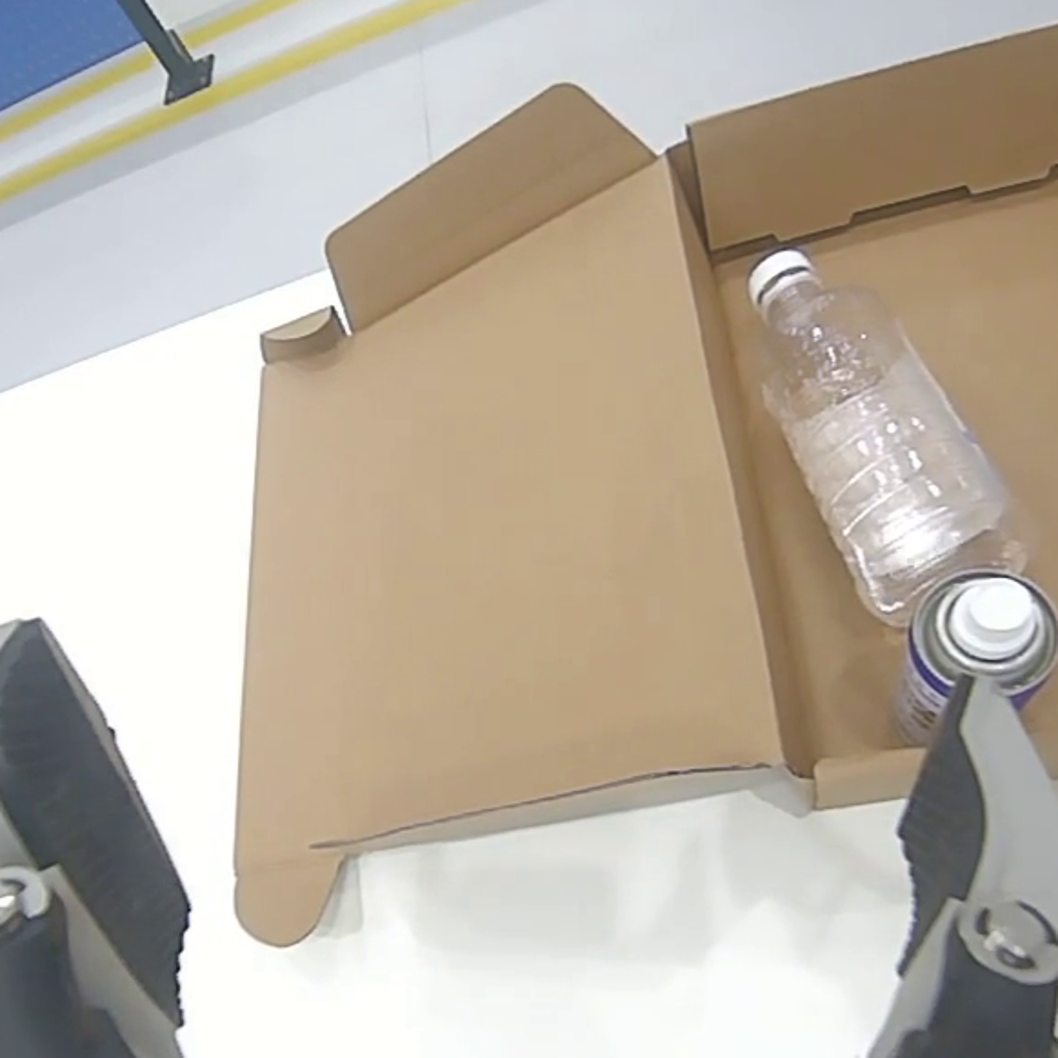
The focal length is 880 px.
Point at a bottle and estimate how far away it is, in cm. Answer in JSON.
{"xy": [904, 484], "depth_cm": 33.7}
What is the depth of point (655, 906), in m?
0.365
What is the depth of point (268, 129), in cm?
200.7
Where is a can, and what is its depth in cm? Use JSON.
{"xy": [986, 624], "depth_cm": 26.0}
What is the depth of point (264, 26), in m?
2.177
